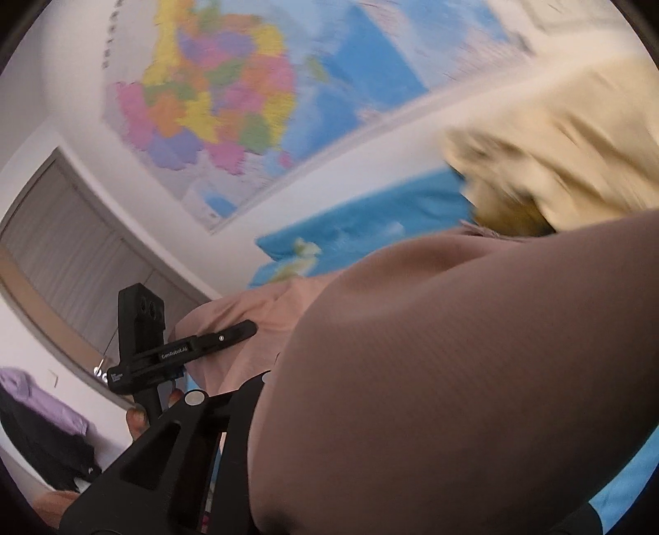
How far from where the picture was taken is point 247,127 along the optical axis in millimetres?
378

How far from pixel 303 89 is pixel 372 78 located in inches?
4.00

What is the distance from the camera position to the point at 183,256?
45.60 inches

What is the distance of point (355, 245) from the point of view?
18.00 inches

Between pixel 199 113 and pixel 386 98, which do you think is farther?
pixel 199 113

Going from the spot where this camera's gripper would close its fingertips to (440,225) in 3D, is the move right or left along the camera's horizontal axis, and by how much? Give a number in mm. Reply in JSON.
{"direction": "right", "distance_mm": 161}

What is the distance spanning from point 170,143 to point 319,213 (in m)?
0.42

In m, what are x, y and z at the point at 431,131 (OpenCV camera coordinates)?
(0.127, -0.172, 0.268)

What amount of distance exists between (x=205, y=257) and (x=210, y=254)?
0.266 ft

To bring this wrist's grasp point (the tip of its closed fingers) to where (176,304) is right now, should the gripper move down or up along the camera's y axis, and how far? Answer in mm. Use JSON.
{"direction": "down", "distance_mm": 170}

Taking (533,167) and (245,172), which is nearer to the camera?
(533,167)

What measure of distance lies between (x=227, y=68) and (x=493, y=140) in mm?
382

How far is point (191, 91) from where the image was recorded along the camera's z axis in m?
0.34

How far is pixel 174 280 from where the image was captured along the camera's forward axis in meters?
1.29

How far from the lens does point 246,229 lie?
673 mm

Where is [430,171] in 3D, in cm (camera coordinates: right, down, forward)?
(14.0, -13.5, 31.7)

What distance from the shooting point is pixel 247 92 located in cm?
31.7

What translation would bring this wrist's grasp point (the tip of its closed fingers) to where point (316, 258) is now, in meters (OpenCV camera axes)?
(-0.027, -0.058, 0.394)

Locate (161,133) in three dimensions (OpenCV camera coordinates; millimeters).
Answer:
(-414, -333, 461)

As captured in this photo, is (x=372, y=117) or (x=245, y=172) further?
(x=245, y=172)

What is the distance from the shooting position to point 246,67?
0.28m

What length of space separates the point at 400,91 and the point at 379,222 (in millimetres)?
220

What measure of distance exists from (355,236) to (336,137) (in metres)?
0.19

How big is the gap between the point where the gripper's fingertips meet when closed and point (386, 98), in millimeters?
282

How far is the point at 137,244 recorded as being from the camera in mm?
1146

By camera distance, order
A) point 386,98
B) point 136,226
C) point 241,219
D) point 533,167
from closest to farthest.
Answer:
point 533,167
point 386,98
point 241,219
point 136,226

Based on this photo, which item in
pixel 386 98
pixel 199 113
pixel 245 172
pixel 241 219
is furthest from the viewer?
pixel 241 219
